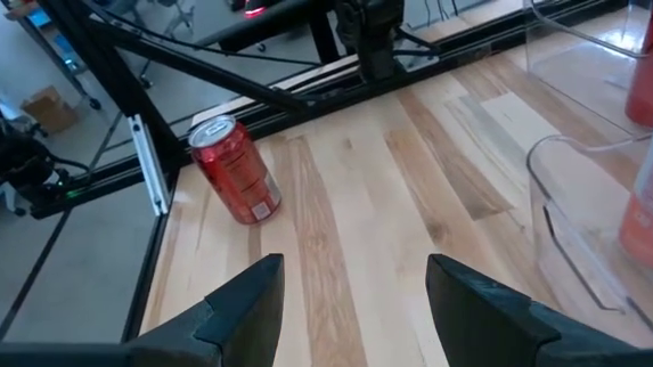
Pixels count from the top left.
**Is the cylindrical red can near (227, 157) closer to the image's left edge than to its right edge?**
Yes.

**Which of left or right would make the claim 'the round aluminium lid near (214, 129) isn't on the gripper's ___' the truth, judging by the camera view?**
Right.

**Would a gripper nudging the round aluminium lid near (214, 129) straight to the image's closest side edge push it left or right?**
Left.

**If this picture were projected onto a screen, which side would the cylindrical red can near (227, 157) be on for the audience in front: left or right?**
Left.

